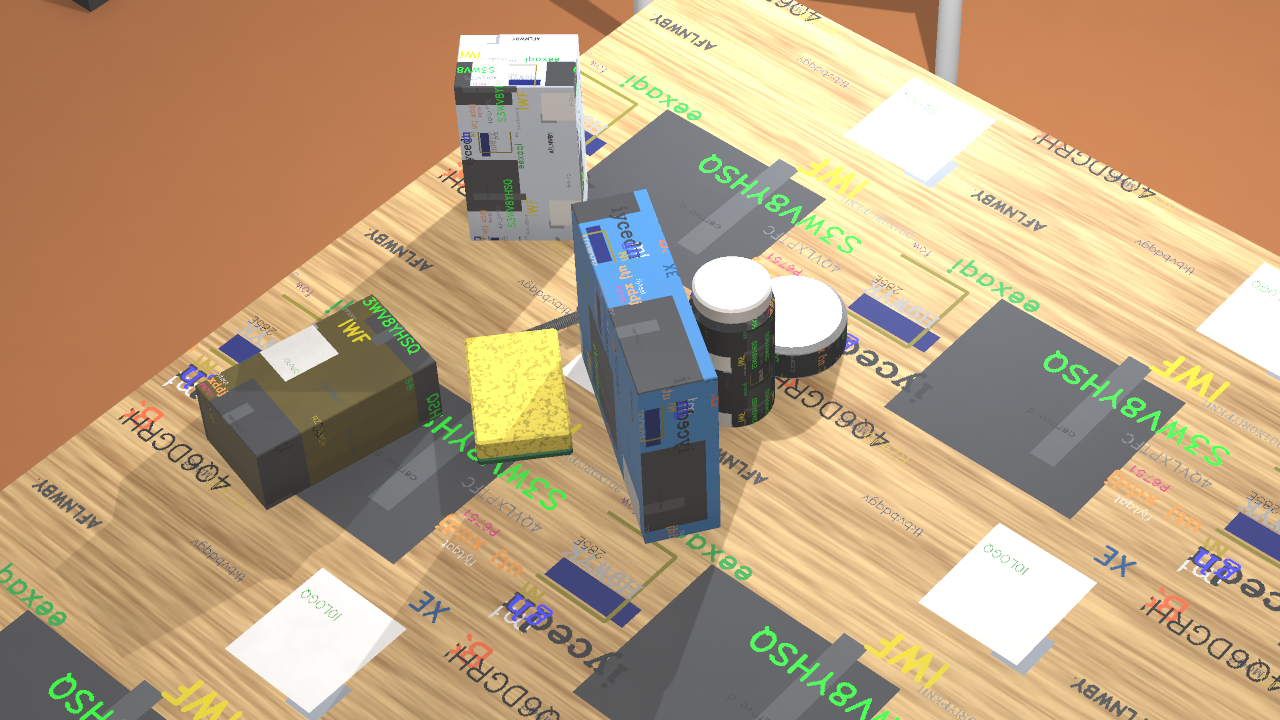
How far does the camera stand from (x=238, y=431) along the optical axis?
2042 mm

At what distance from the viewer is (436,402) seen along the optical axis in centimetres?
211.4

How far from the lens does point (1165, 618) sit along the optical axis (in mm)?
1973

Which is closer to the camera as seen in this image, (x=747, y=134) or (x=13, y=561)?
(x=13, y=561)

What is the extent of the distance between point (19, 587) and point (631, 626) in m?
0.449

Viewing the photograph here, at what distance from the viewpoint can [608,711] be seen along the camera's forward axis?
6.344 ft

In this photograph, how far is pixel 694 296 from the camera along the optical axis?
203.0 centimetres

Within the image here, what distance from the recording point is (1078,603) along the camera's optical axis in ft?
6.511

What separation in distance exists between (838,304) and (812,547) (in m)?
0.217

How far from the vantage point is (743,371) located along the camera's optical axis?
2058 mm

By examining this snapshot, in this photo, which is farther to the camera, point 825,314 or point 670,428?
point 825,314

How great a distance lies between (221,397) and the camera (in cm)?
206.6

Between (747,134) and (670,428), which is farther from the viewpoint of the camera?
(747,134)

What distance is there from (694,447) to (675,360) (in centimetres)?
7.2

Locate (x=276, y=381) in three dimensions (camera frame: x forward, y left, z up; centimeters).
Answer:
(207.5, 27.1, -1.6)

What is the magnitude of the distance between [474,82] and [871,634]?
0.528 meters

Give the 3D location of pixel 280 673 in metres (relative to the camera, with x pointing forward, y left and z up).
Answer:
(1.966, 0.254, -0.222)
